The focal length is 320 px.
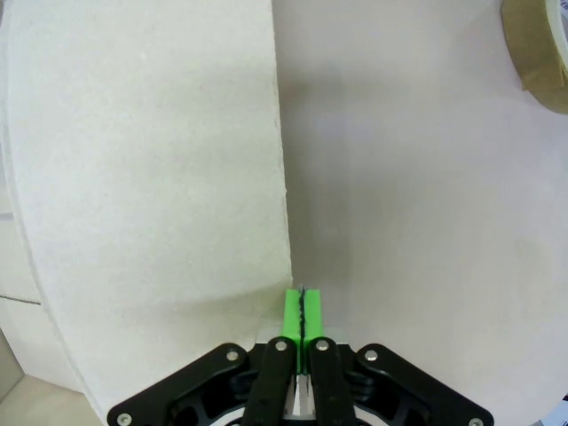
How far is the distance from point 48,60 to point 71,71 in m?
0.017

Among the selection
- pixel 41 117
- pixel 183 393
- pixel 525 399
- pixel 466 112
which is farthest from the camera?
pixel 525 399

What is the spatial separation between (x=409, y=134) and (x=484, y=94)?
0.057 metres

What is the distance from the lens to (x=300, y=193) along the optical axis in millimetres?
191

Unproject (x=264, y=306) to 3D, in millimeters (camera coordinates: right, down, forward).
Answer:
(-5, 39, 146)

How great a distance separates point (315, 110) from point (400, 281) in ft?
0.395

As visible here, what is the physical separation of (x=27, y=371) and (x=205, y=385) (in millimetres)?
421

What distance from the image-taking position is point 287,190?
0.627 ft

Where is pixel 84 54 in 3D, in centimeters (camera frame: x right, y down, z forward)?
(-8.4, -7.4, 11.1)

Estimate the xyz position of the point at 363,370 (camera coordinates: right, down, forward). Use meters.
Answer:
(0.027, 0.046, 0.090)

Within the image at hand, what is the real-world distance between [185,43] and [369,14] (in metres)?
0.109

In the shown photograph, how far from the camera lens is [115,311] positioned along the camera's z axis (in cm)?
14.9

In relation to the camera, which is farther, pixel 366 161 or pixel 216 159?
pixel 366 161

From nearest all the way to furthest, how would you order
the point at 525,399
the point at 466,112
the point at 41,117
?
the point at 41,117, the point at 466,112, the point at 525,399

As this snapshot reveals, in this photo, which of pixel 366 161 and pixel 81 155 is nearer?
pixel 81 155

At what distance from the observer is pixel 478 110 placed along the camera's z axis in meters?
0.158

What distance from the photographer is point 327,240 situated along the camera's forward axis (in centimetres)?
19.7

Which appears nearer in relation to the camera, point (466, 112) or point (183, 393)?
point (183, 393)

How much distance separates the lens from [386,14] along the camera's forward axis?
0.495ft

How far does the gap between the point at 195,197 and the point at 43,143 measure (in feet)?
0.270

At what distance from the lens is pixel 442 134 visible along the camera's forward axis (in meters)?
0.167

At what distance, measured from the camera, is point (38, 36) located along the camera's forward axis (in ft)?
0.345

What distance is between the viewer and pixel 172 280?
5.59 inches
